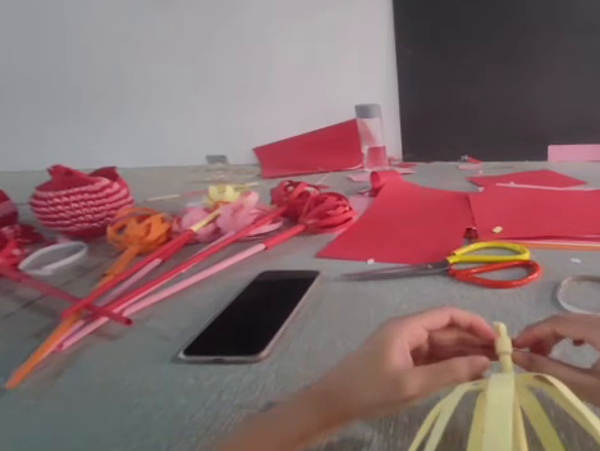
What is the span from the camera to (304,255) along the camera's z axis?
0.598 meters

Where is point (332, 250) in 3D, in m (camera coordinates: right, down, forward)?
(0.044, 0.045, 0.596)

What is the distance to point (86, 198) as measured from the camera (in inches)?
30.21

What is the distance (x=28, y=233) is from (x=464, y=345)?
2.506 feet

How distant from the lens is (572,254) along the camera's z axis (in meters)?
0.451

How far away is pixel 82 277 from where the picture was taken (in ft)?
2.212

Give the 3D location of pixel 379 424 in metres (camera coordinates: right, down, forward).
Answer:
(0.057, 0.191, 0.312)

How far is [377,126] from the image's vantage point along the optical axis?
92.3cm

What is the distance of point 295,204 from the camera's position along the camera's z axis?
0.699 meters

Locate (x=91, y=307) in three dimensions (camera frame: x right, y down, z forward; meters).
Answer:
(-0.199, 0.110, 0.554)

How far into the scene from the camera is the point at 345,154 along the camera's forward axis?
1004 mm

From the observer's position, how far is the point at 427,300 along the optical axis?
1.449 feet

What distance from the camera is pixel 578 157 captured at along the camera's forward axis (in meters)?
0.833
